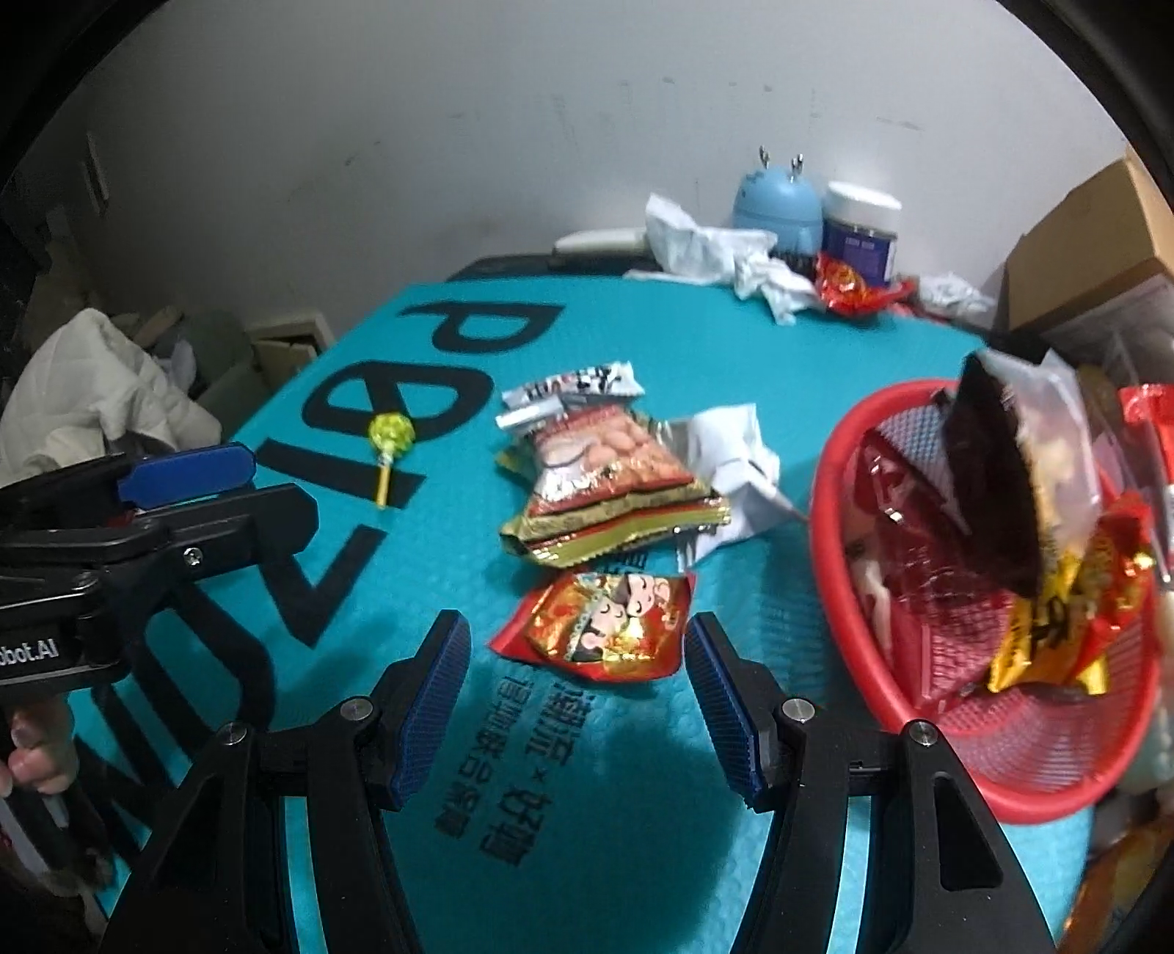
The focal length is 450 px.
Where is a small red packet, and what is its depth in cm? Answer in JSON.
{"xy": [605, 627], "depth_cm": 14.3}
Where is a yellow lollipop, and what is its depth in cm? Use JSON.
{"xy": [389, 432], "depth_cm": 23.4}
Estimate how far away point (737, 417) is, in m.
0.187
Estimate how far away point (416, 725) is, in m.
0.074
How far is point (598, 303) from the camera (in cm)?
34.3
